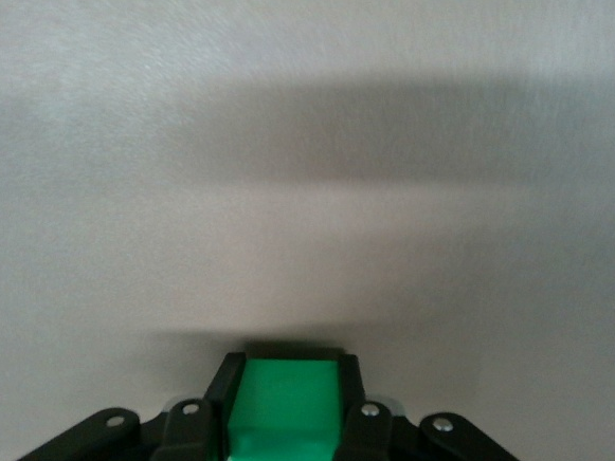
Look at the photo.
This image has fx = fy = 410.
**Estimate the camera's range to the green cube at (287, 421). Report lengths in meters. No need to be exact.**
Roughly 0.12 meters from the viewpoint.

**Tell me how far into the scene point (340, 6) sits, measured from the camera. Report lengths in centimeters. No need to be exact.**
Looks like 12 centimeters.

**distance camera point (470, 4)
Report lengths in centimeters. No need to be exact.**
Close to 12 centimeters.

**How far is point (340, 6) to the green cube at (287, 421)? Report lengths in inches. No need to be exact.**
Somewhere around 5 inches.

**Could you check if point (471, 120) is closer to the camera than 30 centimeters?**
Yes.

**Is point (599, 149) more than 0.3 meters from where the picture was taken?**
No.

